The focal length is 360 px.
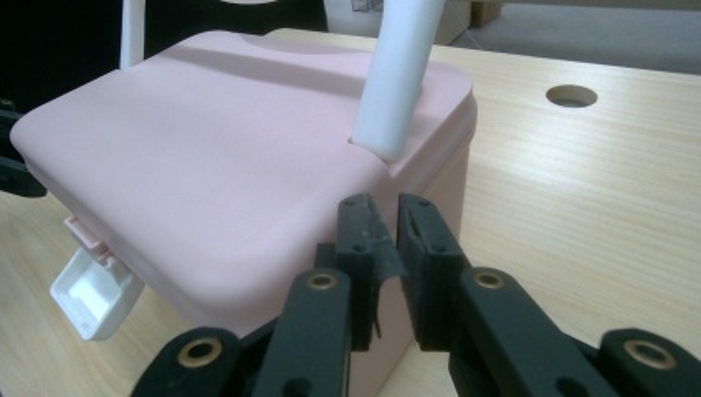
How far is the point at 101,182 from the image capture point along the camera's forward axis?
134mm

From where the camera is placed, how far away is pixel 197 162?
0.13m

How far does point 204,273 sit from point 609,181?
1.060 feet

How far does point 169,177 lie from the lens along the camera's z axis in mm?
129

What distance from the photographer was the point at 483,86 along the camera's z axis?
43.1cm

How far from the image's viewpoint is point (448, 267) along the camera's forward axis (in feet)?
0.24

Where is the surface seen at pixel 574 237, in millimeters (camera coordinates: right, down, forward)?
(165, 29, 262)

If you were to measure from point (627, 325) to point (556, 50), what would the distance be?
1.90 m

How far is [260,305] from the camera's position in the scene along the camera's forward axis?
0.08 metres

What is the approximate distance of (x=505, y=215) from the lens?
0.939 feet

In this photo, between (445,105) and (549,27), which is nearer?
(445,105)

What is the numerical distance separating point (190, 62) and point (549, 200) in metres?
0.28

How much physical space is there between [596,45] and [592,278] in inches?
76.50

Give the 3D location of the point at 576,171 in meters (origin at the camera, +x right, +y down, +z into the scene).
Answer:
(0.195, -0.023, 0.308)

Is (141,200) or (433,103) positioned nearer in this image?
(141,200)

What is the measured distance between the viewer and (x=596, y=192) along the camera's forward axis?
28.8cm

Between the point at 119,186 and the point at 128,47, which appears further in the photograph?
the point at 128,47

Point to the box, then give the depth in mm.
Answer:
[232, 157], 131 mm

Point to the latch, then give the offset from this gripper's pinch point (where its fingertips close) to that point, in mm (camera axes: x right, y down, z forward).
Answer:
(90,293), offset (-123, 35, 44)
